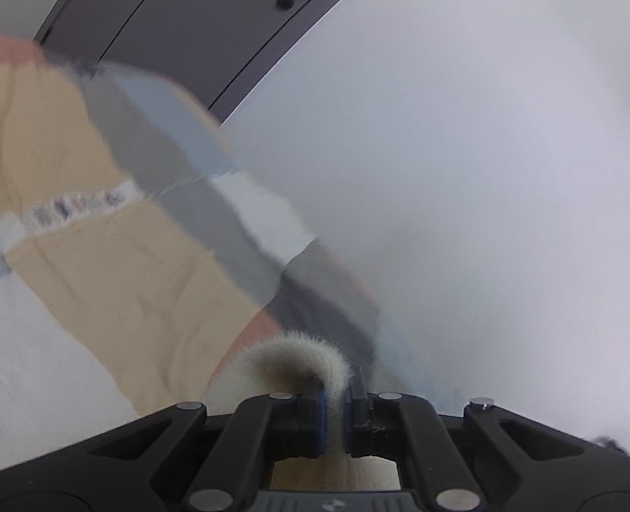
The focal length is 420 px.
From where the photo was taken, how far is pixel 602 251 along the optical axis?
102.3 centimetres

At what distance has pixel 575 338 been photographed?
1098 mm

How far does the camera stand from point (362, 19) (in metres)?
1.04

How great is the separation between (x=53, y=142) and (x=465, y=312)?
1100 millimetres

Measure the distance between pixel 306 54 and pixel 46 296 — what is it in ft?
3.42

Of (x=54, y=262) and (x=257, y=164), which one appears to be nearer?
(x=54, y=262)

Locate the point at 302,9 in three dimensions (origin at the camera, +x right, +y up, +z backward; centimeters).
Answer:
(-4.3, 70.9, -106.5)

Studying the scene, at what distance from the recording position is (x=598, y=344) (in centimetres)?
108.4

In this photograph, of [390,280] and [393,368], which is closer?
[393,368]

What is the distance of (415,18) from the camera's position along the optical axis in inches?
39.53

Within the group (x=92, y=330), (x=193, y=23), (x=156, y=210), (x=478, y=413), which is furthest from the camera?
(x=193, y=23)

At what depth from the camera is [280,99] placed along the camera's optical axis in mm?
1145

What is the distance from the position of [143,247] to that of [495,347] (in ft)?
3.55

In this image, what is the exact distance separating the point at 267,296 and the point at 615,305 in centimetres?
111.3

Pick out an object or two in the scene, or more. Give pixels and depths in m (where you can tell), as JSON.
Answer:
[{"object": "patchwork quilt", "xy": [72, 240], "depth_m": 0.319}, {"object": "cream fleece garment", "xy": [297, 361]}]

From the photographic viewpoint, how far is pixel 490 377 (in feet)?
3.89

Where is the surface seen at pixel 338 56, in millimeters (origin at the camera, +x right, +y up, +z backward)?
(59, 555, -1078)

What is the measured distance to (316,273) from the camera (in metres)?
0.67
